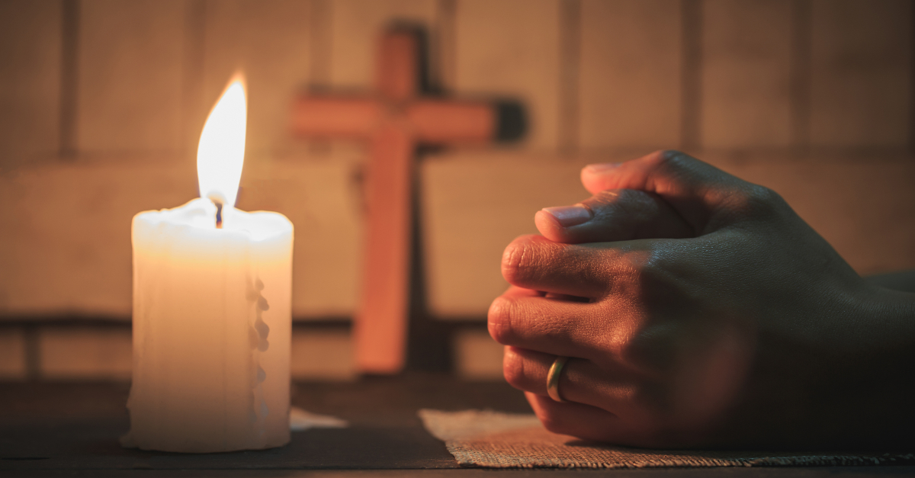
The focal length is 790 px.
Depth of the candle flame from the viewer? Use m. The camera is 0.322 m from the candle flame.
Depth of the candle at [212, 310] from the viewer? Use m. The camera is 0.297 m from the candle at [212, 310].
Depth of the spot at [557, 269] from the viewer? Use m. The camera is 0.320 m from the spot at [557, 269].
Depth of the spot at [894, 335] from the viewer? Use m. The camera is 0.308 m from the spot at [894, 335].
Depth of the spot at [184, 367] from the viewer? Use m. The camera is 0.297 m from the spot at [184, 367].
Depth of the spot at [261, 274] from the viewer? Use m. The camera is 0.304 m from the spot at [261, 274].
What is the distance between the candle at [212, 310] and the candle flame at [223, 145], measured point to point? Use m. That's roughly 0.069 m.
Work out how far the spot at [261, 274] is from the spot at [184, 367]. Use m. Somewhere around 0.044 m.
